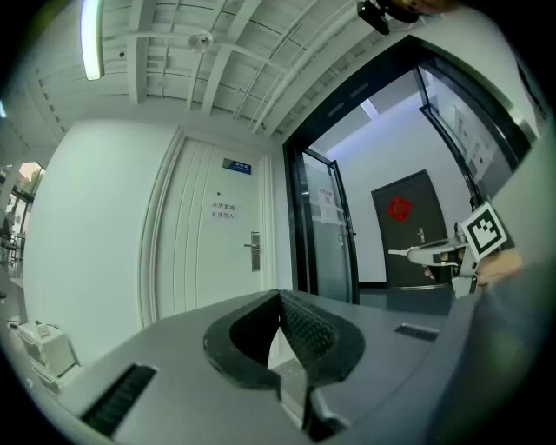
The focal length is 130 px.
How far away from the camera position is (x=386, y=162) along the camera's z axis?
131.14 inches

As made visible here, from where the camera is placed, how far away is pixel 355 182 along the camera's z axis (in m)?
4.109

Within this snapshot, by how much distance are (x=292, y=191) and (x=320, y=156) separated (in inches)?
38.86

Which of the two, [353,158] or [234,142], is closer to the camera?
[234,142]

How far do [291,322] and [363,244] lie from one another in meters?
4.538

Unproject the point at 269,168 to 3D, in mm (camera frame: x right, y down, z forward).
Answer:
(-113, -639, 1458)

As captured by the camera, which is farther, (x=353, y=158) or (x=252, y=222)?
(x=353, y=158)

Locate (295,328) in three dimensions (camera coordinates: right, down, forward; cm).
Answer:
(1.2, 7.5, 7.7)

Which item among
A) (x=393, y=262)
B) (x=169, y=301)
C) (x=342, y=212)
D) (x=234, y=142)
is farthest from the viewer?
(x=393, y=262)

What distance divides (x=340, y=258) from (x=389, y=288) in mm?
3196

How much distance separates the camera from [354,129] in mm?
3997

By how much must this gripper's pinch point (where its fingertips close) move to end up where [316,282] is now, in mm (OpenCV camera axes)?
(339, 500, 1028)

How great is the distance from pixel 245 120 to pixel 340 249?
2152 mm

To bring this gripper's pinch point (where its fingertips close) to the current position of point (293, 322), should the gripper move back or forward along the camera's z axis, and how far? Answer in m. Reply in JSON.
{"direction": "back", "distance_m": 0.028}

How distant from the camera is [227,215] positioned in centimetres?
106.6

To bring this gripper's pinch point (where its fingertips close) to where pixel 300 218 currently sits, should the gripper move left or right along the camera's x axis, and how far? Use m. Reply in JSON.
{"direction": "right", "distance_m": 0.205}

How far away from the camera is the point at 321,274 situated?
1215mm

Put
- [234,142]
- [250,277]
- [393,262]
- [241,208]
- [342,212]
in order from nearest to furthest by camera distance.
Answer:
[250,277]
[241,208]
[234,142]
[342,212]
[393,262]

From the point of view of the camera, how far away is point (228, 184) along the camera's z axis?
45.53 inches

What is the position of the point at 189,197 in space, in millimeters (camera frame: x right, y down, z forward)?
(-720, -202, 925)

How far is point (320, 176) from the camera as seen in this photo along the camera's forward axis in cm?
173.9

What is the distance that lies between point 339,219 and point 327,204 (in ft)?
0.937

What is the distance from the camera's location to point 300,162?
1563 millimetres

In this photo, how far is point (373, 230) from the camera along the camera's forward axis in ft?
11.618

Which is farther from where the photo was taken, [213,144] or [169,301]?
[213,144]

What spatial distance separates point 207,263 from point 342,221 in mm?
1679

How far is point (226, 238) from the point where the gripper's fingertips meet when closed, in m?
1.002
